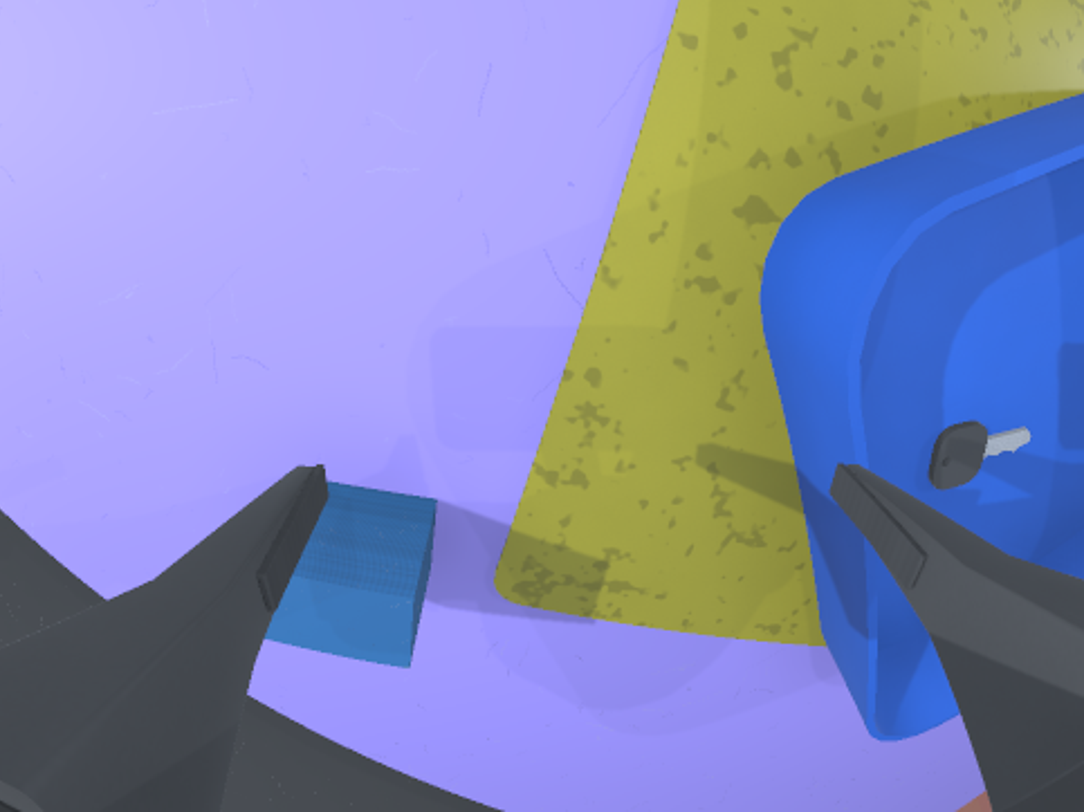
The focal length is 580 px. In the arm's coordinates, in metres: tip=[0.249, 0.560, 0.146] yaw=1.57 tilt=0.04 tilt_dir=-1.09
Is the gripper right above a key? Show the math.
Key: at (968, 451)
Spot straight below the gripper: (569, 351)
Error right in the picture ~ 0.143 m
Error up in the picture ~ -0.028 m
Picture right, in the arm's axes = (cos(yaw), sin(yaw)) = (cos(1.57), sin(1.57)) = (0.001, 1.000)
Picture up, in the arm's axes = (-sin(yaw), cos(yaw)) = (-1.000, 0.001)
Move = error right * picture right + error up * picture up = 0.143 * (0.001, 1.000) + (-0.028) * (-1.000, 0.001) = (0.028, 0.143) m
Target = tip + move = (0.249, 0.560) + (0.028, 0.143) = (0.277, 0.703) m
Distance to move = sqrt(0.028**2 + 0.143**2) = 0.146 m
Lined up (within 0.02 m)? 0.146 >= 0.02, so no
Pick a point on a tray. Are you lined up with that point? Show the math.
Tray: at (934, 371)
Spot straight below the gripper: (569, 351)
Error right in the picture ~ 0.118 m
Error up in the picture ~ -0.001 m
Picture right, in the arm's axes = (cos(yaw), sin(yaw)) = (cos(1.57), sin(1.57)) = (0.001, 1.000)
Picture up, in the arm's axes = (-sin(yaw), cos(yaw)) = (-1.000, 0.001)
Move = error right * picture right + error up * picture up = 0.118 * (0.001, 1.000) + (-0.001) * (-1.000, 0.001) = (0.001, 0.118) m
Target = tip + move = (0.249, 0.560) + (0.001, 0.118) = (0.250, 0.678) m
Distance to move = sqrt(0.001**2 + 0.118**2) = 0.118 m
Lined up (within 0.02 m)? 0.118 >= 0.02, so no
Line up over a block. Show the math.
Block: at (360, 577)
Spot straight below the gripper: (569, 351)
Error right in the picture ~ -0.052 m
Error up in the picture ~ -0.047 m
Picture right, in the arm's axes = (cos(yaw), sin(yaw)) = (cos(1.57), sin(1.57)) = (0.001, 1.000)
Picture up, in the arm's axes = (-sin(yaw), cos(yaw)) = (-1.000, 0.001)
Move = error right * picture right + error up * picture up = -0.052 * (0.001, 1.000) + (-0.047) * (-1.000, 0.001) = (0.047, -0.052) m
Target = tip + move = (0.249, 0.560) + (0.047, -0.052) = (0.296, 0.508) m
Distance to move = sqrt(0.047**2 + (-0.052)**2) = 0.070 m
Lined up already (within 0.02 m)? 0.070 >= 0.02, so no
